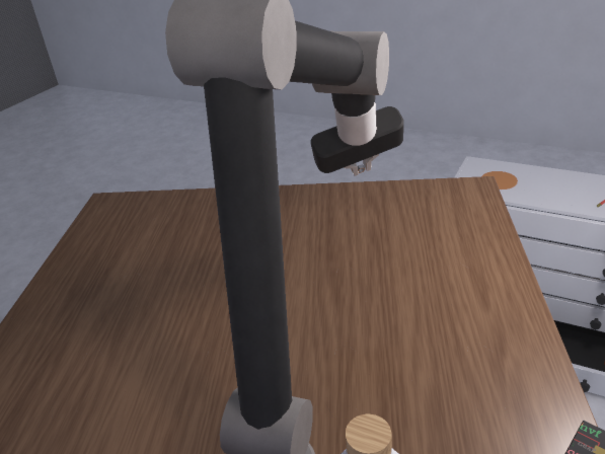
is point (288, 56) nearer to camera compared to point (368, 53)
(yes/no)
yes
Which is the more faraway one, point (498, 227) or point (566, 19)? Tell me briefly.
Point (566, 19) lies farther out.
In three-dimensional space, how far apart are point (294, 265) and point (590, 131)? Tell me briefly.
It comes to 80.3 inches.
